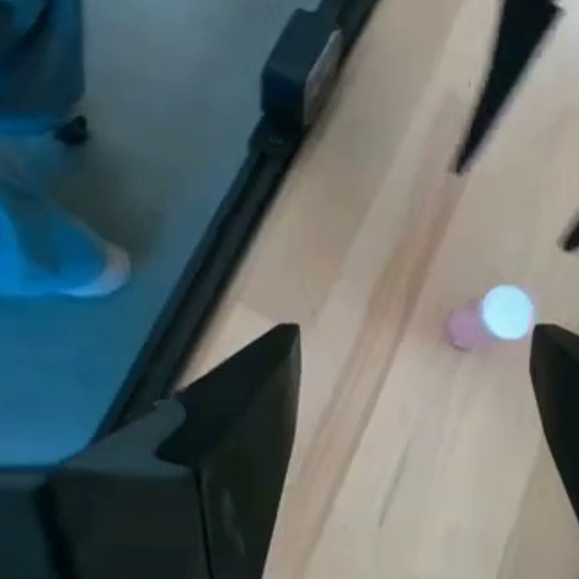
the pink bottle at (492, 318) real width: 2.0 centimetres
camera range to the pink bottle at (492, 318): 26.9 centimetres
